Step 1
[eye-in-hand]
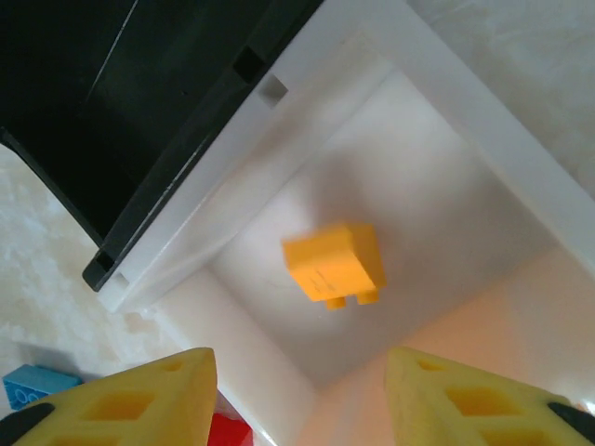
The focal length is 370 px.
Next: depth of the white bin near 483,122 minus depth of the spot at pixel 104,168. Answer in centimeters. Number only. -12.9
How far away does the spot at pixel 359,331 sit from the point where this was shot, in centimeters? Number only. 19.3
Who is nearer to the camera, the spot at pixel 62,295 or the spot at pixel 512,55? spot at pixel 512,55
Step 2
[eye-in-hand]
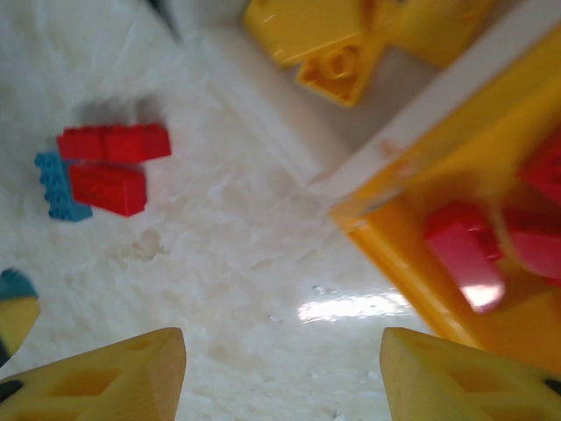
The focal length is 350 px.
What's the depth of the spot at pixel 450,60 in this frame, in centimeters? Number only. 15.5
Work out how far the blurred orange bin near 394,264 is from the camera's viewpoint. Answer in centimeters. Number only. 16.8
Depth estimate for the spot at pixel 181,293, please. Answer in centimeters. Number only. 30.7
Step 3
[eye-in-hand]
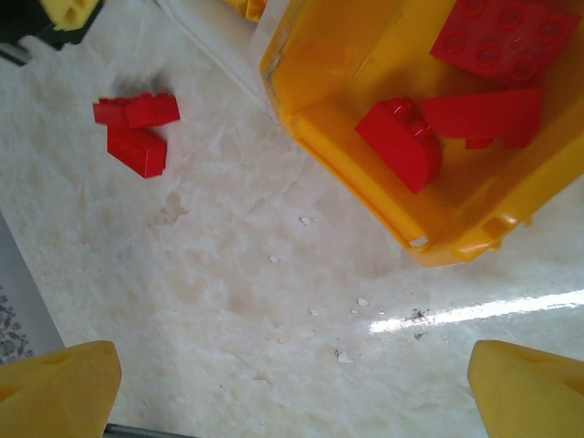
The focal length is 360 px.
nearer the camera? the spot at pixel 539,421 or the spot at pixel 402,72 spot at pixel 539,421
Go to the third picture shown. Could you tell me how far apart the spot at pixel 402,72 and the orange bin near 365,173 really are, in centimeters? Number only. 6.4
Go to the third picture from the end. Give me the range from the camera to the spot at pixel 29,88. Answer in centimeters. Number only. 18.8
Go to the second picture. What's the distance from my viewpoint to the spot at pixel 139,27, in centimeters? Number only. 23.9
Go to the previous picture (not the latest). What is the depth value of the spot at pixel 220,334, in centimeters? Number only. 30.3
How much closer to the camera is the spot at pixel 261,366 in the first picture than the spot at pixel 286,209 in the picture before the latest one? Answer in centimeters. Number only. 3.6
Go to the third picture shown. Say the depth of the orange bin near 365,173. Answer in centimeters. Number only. 18.5
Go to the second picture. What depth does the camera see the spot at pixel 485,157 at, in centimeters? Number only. 17.1
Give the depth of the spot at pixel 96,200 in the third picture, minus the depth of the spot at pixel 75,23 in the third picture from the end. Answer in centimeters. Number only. 27.0
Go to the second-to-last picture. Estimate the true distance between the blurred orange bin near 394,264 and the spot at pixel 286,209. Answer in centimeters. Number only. 8.9
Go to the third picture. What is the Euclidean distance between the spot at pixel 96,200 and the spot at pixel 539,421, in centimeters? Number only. 48.9
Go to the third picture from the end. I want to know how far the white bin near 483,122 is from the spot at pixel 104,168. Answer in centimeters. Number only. 20.2
